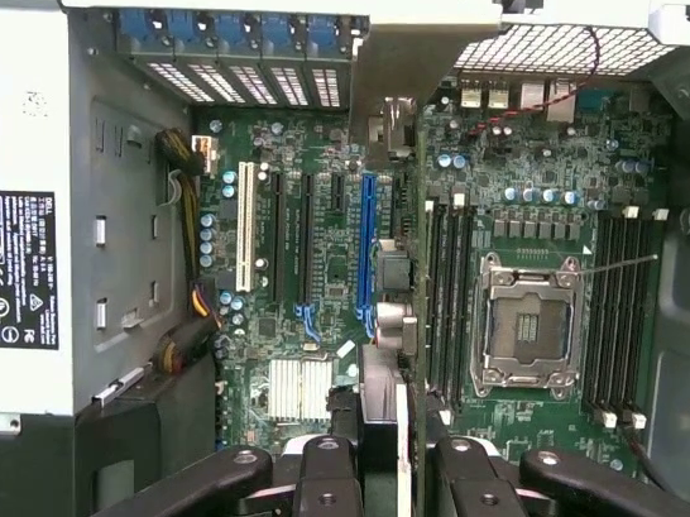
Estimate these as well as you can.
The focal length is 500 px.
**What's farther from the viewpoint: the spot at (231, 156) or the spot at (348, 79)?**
the spot at (231, 156)

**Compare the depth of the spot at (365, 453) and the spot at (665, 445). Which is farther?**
the spot at (665, 445)

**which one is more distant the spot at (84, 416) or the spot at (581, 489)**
the spot at (84, 416)

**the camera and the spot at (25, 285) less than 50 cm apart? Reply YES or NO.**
YES

